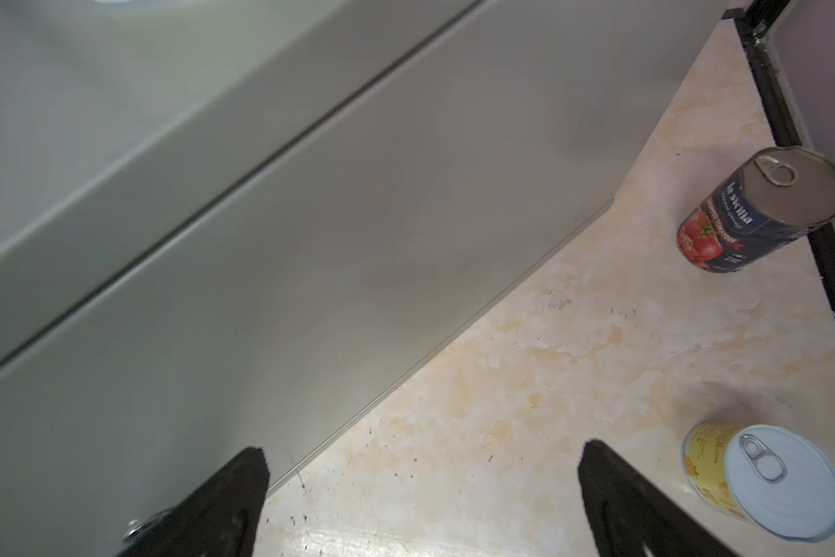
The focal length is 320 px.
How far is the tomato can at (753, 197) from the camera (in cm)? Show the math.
True size: about 7.7 cm
Opposite edges: (738, 167), (780, 247)
Size in the image = sqrt((780 - 738)^2 + (247 - 167)^2) = 90 px
Distance from the camera = focal length * true size / size in the image = 320 * 7.7 / 90 = 27.4 cm
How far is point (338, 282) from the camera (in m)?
0.151
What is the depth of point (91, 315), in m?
0.087
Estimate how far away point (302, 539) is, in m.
0.351
